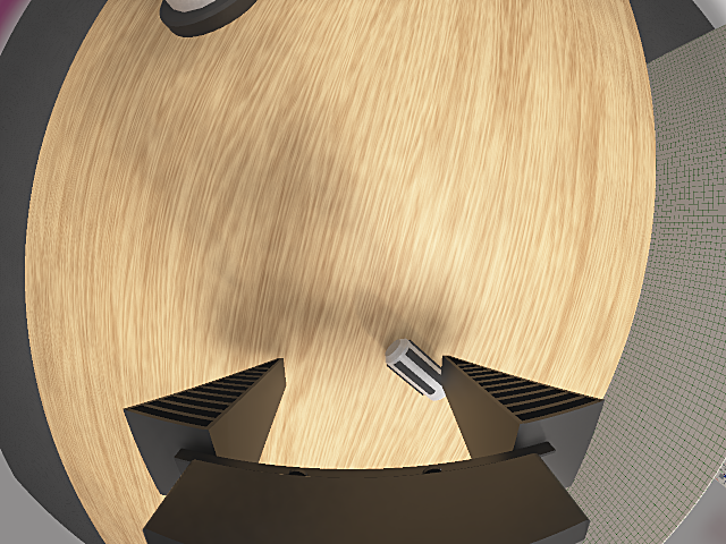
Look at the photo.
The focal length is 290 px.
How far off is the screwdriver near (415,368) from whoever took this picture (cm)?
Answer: 15.9 cm
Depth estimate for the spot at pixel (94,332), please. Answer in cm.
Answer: 17.3 cm
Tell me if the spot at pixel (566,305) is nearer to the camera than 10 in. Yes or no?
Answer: yes
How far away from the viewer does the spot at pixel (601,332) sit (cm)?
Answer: 18.1 cm
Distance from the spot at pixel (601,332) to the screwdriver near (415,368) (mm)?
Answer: 168 mm
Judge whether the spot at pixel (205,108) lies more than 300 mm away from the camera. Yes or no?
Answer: no
